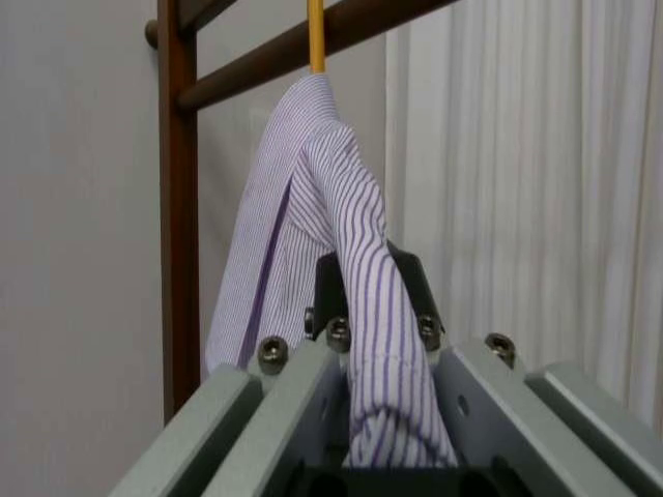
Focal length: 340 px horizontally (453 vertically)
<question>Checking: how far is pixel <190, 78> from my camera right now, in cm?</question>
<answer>42</answer>
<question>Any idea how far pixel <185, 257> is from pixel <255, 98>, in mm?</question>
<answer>270</answer>
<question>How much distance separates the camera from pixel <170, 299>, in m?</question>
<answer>0.41</answer>
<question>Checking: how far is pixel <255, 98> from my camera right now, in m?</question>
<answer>0.59</answer>
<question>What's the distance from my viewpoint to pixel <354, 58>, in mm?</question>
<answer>708</answer>
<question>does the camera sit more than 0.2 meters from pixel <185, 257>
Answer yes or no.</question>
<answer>Yes.</answer>
